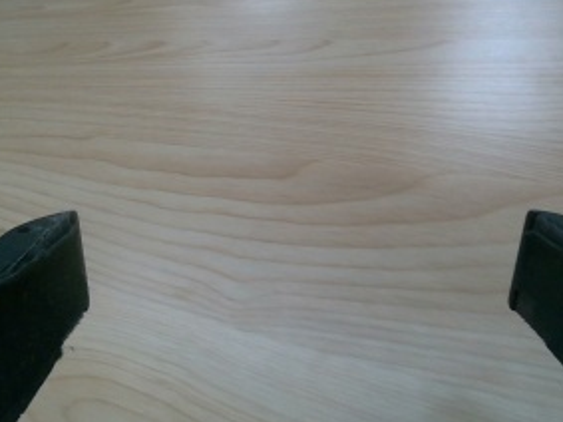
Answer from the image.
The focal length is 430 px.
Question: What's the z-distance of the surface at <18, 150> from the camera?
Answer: 10.0 inches

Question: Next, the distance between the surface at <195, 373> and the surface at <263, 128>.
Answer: 4.9 inches

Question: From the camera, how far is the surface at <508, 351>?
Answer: 5.5 inches

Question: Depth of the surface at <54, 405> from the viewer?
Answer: 6.1 inches

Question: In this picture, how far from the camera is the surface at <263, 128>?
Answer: 8.8 inches

